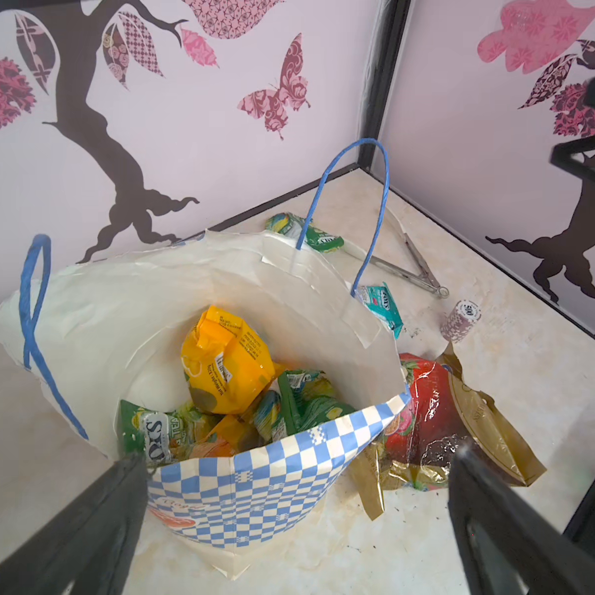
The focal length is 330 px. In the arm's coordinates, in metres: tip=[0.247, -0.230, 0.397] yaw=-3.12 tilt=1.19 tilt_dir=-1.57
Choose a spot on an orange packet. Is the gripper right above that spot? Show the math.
Orange packet: at (224, 374)
Going straight down, the gripper lands at: (280, 566)
Offset right in the image ≈ -0.075 m
Offset up in the image ≈ 0.179 m
Image right, in the arm's axes = (cos(yaw), sin(yaw)) = (cos(-3.12), sin(-3.12)) = (-1.000, -0.022)
Image up, in the arm's axes = (-sin(yaw), cos(yaw)) = (0.022, -1.000)
Move = offset right × image right + offset up × image up = -0.075 × (-1.000, -0.022) + 0.179 × (0.022, -1.000) = (0.079, -0.177) m
New position = tip + move = (0.247, -0.230) + (0.079, -0.177) = (0.326, -0.407) m
Distance to move = √(0.079² + (-0.177)²) = 0.194 m
Lined up (within 0.02 m)? 0.194 ≥ 0.02, so no
